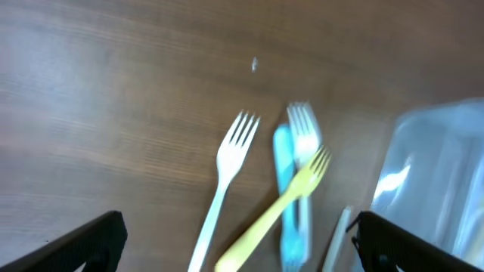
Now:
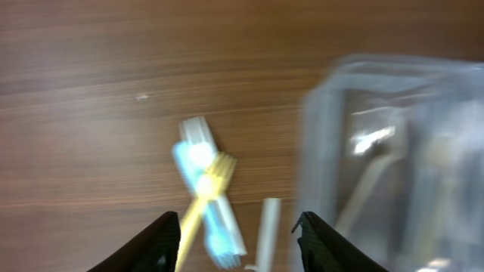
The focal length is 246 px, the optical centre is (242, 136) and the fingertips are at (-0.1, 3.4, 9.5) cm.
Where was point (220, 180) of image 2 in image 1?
[313, 178]
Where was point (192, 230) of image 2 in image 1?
[271, 227]
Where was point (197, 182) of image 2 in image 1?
[292, 175]
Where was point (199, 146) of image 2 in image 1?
[306, 138]
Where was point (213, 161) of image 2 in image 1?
[312, 156]
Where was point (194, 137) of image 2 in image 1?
[303, 128]
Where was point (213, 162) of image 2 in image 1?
[312, 157]
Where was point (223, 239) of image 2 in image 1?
[296, 241]
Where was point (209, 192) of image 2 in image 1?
[300, 188]
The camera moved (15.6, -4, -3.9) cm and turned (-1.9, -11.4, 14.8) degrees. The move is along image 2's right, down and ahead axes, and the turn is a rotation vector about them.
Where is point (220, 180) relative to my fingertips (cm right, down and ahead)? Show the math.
Match in image 1: (313, 178)
Lens distortion: small
Without the rotation = (313, 178) rotated by (1.9, 11.4, -14.8) degrees = (377, 145)
Disparity in x = 377 - 220 = 157 px
Pixels from centre = 377 - 242 = 135 px
Depth = (focal length * move right - pixels from centre * move ahead) / disparity = (246 * 15.6 - 135 * (-3.9)) / 157 = (3837.6 - (-526.5)) / 157 = 4364.1 / 157 = 27.8 cm
Right of the camera = (x - centre x) * depth / focal length = (220 - 242) * 27.8 / 246 = -2.5 cm
Down from the camera = (y - centre y) * depth / focal length = (180 - 136) * 27.8 / 246 = 5.0 cm
Offset = (right, down, depth) - fingertips = (-2.5, 5.0, 27.8) - (-0.1, 3.4, 9.5) = (-2.4, 1.6, 18.3) cm
Would closing now pinch that exact spot? no
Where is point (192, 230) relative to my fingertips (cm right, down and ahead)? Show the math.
Match in image 1: (271, 227)
Lens distortion: small
Without the rotation = (271, 227) rotated by (1.9, 11.4, -14.8) degrees = (344, 205)
Disparity in x = 344 - 192 = 152 px
Pixels from centre = 344 - 242 = 102 px
Depth = (focal length * move right - pixels from centre * move ahead) / disparity = (246 * 15.6 - 102 * (-3.9)) / 152 = (3837.6 - (-397.8)) / 152 = 4235.4 / 152 = 27.9 cm
Right of the camera = (x - centre x) * depth / focal length = (192 - 242) * 27.9 / 246 = -5.7 cm
Down from the camera = (y - centre y) * depth / focal length = (230 - 136) * 27.9 / 246 = 10.7 cm
Offset = (right, down, depth) - fingertips = (-5.7, 10.7, 27.9) - (-0.1, 3.4, 9.5) = (-5.6, 7.3, 18.4) cm
Would closing now pinch that exact spot? no
